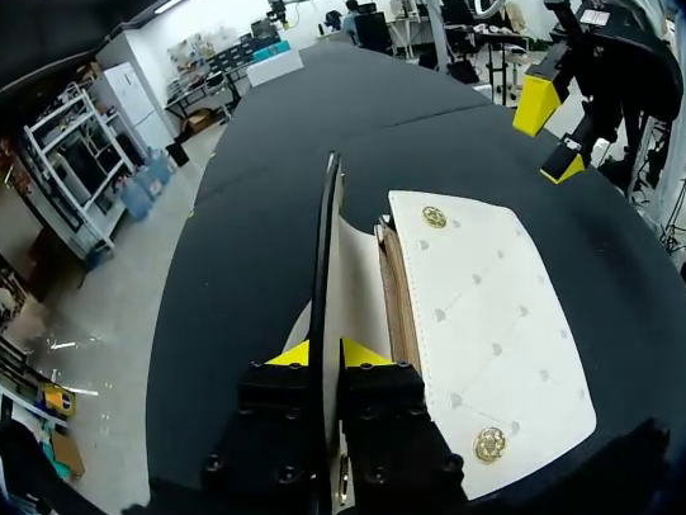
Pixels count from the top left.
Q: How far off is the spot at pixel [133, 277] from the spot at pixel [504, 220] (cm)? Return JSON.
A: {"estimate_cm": 265.4}
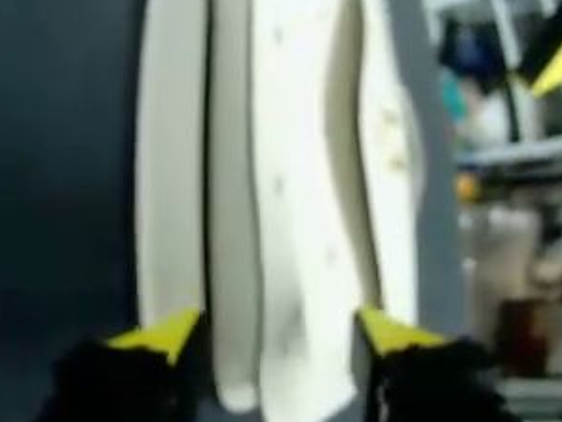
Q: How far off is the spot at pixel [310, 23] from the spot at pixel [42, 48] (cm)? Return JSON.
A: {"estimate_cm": 9.6}
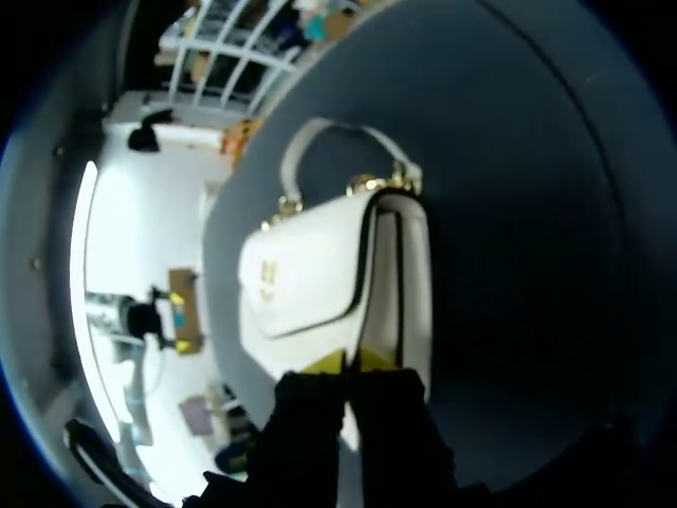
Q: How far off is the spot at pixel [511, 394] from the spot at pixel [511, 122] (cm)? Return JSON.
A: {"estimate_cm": 15.2}
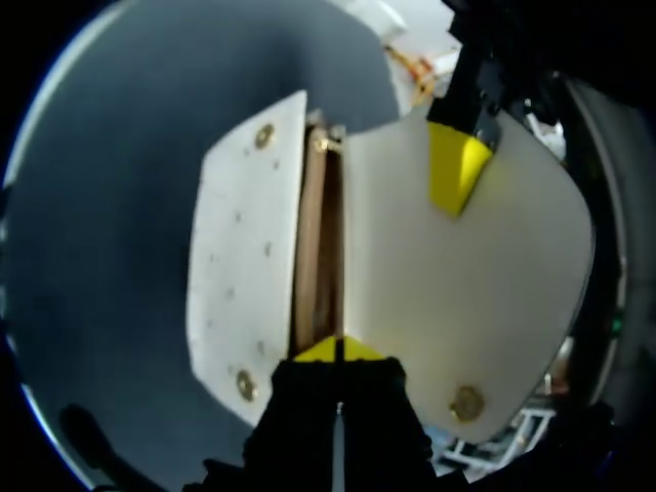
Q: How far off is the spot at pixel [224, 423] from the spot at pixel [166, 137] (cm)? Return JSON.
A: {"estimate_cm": 31.2}
